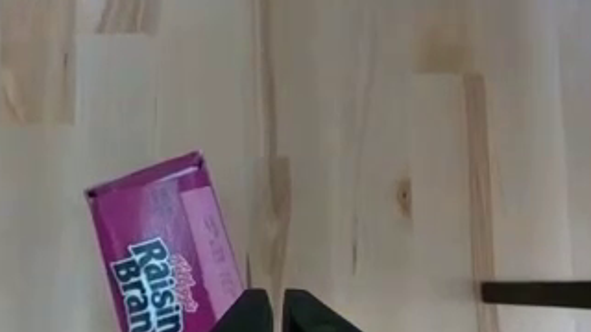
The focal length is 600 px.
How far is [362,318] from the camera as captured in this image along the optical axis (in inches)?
12.17

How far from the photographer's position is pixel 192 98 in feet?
1.026

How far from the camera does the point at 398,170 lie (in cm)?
32.7

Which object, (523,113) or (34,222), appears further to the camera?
(523,113)

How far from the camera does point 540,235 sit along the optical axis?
335mm

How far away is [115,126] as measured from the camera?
302 mm

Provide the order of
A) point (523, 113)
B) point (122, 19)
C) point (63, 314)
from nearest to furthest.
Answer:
point (63, 314)
point (122, 19)
point (523, 113)

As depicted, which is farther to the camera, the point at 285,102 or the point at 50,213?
the point at 285,102

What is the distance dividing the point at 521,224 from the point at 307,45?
0.494 feet

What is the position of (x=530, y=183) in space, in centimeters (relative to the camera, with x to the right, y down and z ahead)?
(12.7, 1.0, 34.0)

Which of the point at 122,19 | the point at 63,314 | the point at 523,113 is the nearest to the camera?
the point at 63,314

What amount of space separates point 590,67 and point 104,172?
10.82 inches

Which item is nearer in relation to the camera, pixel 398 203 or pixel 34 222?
pixel 34 222

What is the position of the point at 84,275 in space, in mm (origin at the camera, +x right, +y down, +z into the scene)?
(-106, 55, 286)

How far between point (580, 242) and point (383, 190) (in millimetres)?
113

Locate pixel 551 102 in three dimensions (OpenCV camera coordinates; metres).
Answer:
(0.140, -0.034, 0.350)

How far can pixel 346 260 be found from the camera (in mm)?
313

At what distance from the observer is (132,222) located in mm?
175

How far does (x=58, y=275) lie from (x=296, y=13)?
18.6 centimetres

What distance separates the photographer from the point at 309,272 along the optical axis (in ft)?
1.010

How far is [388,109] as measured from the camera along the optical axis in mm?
332

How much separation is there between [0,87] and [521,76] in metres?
0.280

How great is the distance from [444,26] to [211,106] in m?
0.137
